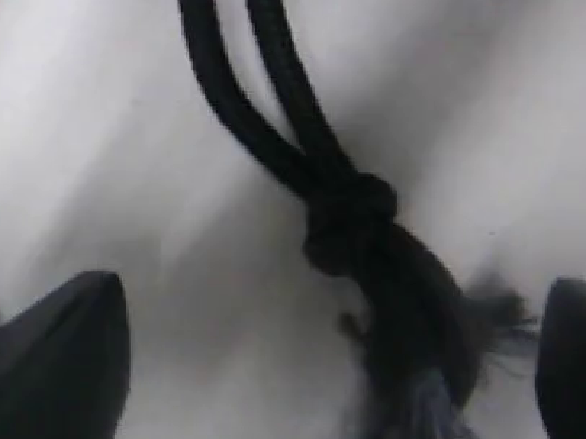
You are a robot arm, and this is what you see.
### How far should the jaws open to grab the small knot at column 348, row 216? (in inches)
roughly 0.6 in

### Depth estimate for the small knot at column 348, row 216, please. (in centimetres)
roughly 15.0 cm

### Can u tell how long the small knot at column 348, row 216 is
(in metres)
roughly 0.023 m

